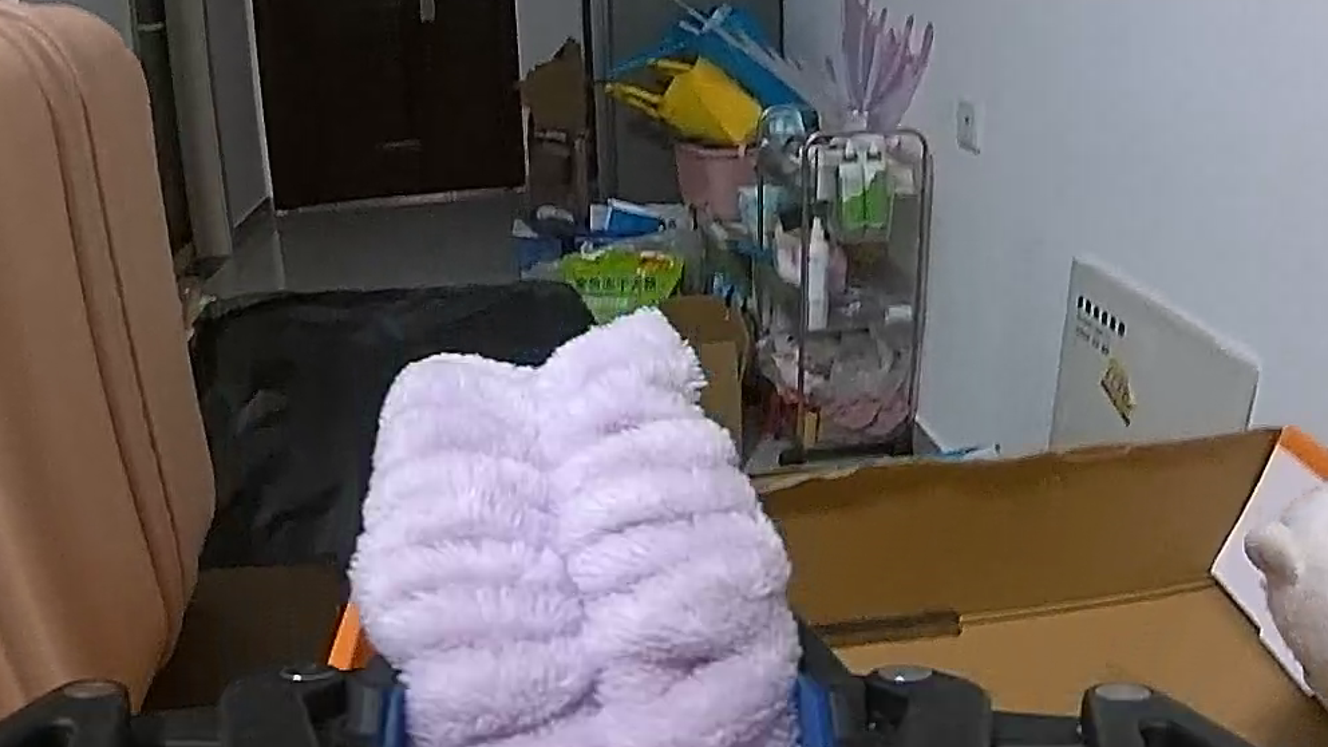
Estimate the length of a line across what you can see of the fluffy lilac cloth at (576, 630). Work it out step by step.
Physical size ≈ 5.0 cm
Opposite edges: (397, 671), (789, 582)
Size in pixels = √((789 − 397)² + (671 − 582)²) = 402 px
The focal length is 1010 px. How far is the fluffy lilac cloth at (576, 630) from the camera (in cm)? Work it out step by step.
Distance = focal length × physical size ÷ size in pixels = 1010 × 5.0 ÷ 402 = 12.6 cm
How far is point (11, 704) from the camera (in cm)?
25.3
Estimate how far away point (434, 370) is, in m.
0.150
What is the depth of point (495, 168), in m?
4.570
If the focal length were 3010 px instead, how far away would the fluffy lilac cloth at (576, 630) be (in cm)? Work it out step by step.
Distance = focal length × physical size ÷ size in pixels = 3010 × 5.0 ÷ 402 = 37.4 cm
